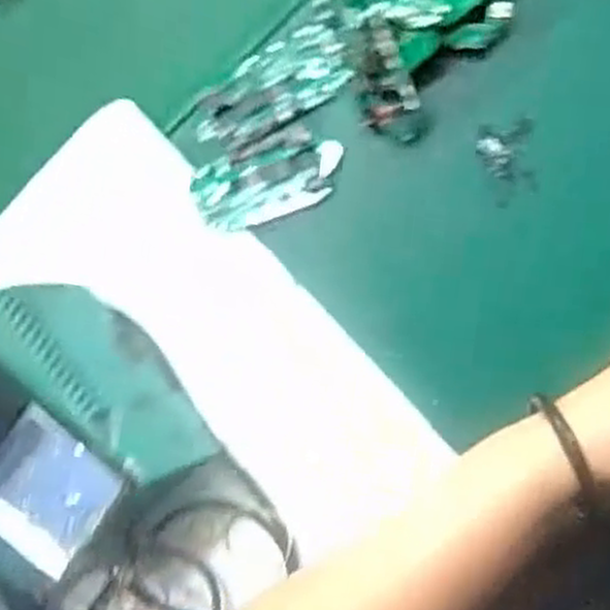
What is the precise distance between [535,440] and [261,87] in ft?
1.012

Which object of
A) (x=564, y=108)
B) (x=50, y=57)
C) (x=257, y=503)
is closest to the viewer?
(x=564, y=108)

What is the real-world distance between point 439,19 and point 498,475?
0.281 metres

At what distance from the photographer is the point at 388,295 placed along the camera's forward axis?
531mm

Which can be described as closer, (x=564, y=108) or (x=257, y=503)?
(x=564, y=108)

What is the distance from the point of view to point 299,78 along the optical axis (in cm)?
54.0

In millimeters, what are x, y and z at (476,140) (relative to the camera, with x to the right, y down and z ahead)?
(107, -100, 509)

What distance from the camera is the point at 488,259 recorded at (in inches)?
19.93

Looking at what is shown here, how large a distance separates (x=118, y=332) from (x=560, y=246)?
0.280 m

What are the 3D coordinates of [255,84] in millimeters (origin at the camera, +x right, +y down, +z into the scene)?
(-26, -136, 549)

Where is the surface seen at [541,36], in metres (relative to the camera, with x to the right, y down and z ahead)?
(0.144, -0.161, 0.499)

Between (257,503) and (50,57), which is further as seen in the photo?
(50,57)

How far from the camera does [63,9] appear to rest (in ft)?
1.995

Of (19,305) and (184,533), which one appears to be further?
(184,533)

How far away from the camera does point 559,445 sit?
328mm

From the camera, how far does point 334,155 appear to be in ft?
1.751

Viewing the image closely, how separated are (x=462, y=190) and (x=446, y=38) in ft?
0.286

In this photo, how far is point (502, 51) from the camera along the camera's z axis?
50.8 centimetres

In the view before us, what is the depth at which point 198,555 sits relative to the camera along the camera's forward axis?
570 millimetres

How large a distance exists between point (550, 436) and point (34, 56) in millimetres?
451

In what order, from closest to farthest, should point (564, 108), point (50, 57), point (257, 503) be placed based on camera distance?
point (564, 108) < point (257, 503) < point (50, 57)

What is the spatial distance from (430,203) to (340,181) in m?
0.059

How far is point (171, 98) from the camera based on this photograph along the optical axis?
0.616m
